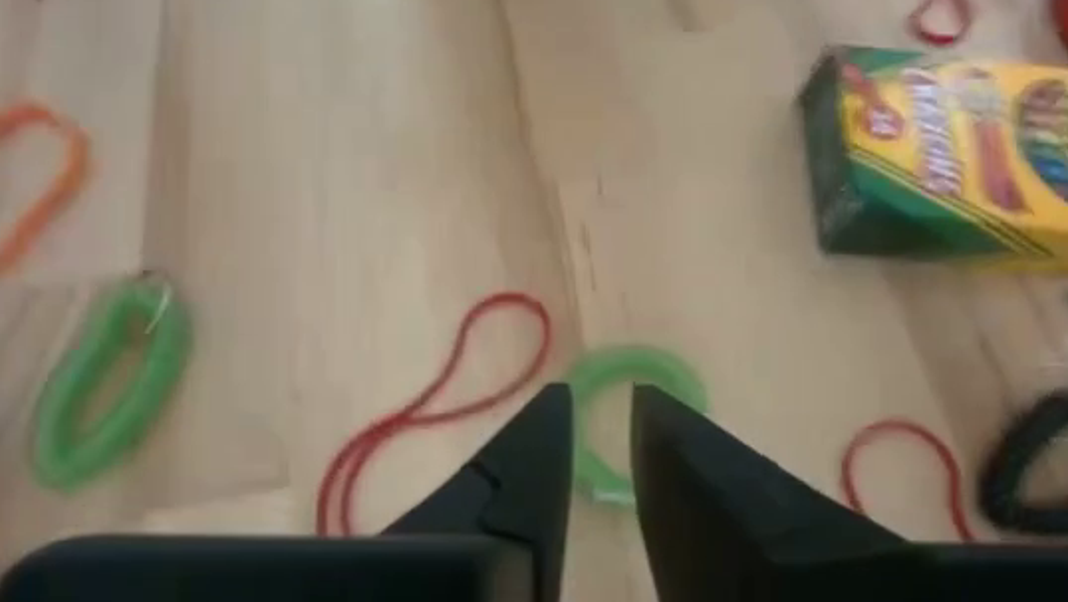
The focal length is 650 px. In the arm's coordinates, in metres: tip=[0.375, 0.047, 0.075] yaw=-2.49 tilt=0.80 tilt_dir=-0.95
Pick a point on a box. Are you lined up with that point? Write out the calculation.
Box: at (963, 163)
Where the gripper would land, going straight down: (577, 490)
Gap right in the image ≈ 0.128 m
Gap up in the image ≈ 0.101 m
Image right, in the arm's axes = (cos(yaw), sin(yaw)) = (cos(-2.49), sin(-2.49)) = (-0.795, -0.606)
Image up, in the arm's axes = (-sin(yaw), cos(yaw)) = (0.606, -0.795)
Move = gap right * image right + gap up * image up = 0.128 * (-0.795, -0.606) + 0.101 * (0.606, -0.795) = (-0.041, -0.158) m
New position = tip + move = (0.375, 0.047) + (-0.041, -0.158) = (0.334, -0.111) m
Length of the move = sqrt((-0.041)^2 + (-0.158)^2) = 0.163 m
Lined up (within 0.02 m)? 0.163 >= 0.02, so no
